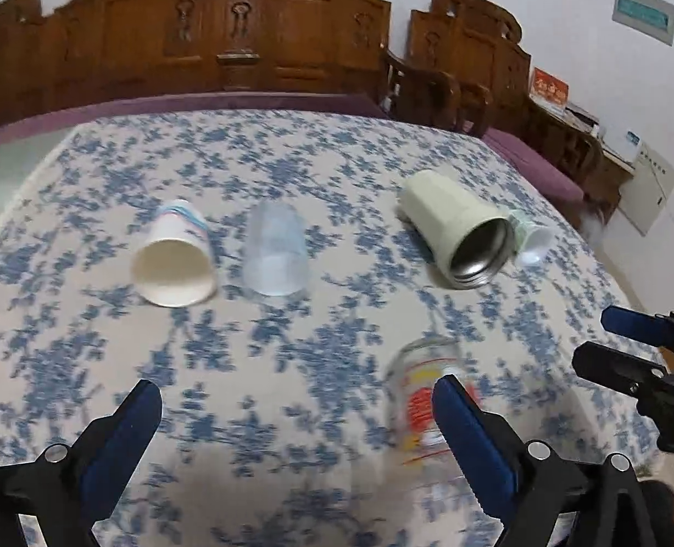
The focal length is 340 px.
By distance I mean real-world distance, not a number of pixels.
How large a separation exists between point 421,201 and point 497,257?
0.107m

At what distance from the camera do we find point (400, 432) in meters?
0.222

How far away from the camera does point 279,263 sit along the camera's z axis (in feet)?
0.934

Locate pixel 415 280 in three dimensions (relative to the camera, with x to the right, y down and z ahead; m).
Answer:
(0.082, 0.007, 0.346)

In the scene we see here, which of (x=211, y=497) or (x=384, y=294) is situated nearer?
(x=211, y=497)

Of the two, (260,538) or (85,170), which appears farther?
(85,170)

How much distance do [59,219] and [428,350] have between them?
436 mm

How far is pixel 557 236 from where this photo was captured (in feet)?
1.683

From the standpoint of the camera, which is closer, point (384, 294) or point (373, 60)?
point (384, 294)

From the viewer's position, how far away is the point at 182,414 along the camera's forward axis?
0.201 meters

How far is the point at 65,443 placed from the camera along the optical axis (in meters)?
0.155

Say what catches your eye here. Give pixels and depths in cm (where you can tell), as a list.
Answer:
- big cream steel tumbler [458, 234]: 30.4 cm
- paper cup [175, 264]: 24.5 cm
- small white cup [532, 242]: 40.1 cm
- clear plastic cup [274, 256]
- table [299, 176]: 45.8 cm

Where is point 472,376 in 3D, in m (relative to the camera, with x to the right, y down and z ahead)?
(0.122, 0.089, 0.273)

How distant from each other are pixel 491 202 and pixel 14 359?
0.675 meters

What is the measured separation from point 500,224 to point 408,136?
432 millimetres

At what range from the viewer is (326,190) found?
440mm

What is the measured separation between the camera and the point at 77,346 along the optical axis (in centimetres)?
21.2

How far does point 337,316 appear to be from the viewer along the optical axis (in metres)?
0.293
